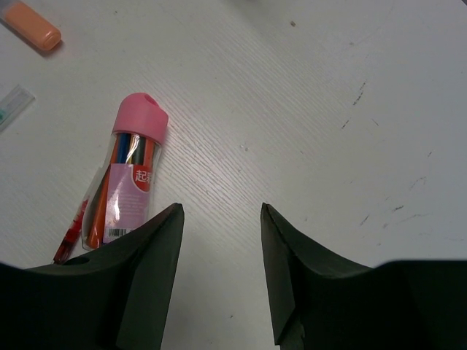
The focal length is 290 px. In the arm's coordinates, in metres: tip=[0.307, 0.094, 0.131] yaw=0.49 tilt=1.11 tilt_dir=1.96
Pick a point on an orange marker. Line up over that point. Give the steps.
Orange marker: pixel (17, 14)
Spot straight below the gripper: (201, 223)
Gap right in the image: about -0.166 m
Gap up in the image: about 0.175 m
Image right, in the arm's axes = (cos(yaw), sin(yaw)) = (cos(0.49), sin(0.49)) = (0.882, 0.471)
Image up, in the arm's axes = (-sin(yaw), cos(yaw)) = (-0.471, 0.882)
Move = gap right * image right + gap up * image up = -0.166 * (0.882, 0.471) + 0.175 * (-0.471, 0.882) = (-0.229, 0.076) m
Target = tip + move = (0.307, 0.094) + (-0.229, 0.076) = (0.078, 0.170) m
Length of the move = sqrt((-0.229)^2 + 0.076^2) = 0.241 m
Lined up to begin with (within 0.02 m)? 0.241 >= 0.02, so no
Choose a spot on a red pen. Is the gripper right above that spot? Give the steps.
Red pen: pixel (71, 236)
Spot straight below the gripper: (201, 223)
Gap right in the image: about -0.108 m
Gap up in the image: about -0.014 m
Image right, in the arm's axes = (cos(yaw), sin(yaw)) = (cos(0.49), sin(0.49)) = (0.882, 0.471)
Image up, in the arm's axes = (-sin(yaw), cos(yaw)) = (-0.471, 0.882)
Move = gap right * image right + gap up * image up = -0.108 * (0.882, 0.471) + (-0.014) * (-0.471, 0.882) = (-0.089, -0.063) m
Target = tip + move = (0.307, 0.094) + (-0.089, -0.063) = (0.218, 0.031) m
Length of the move = sqrt((-0.089)^2 + (-0.063)^2) = 0.109 m
Lined up (within 0.02 m)? 0.109 >= 0.02, so no
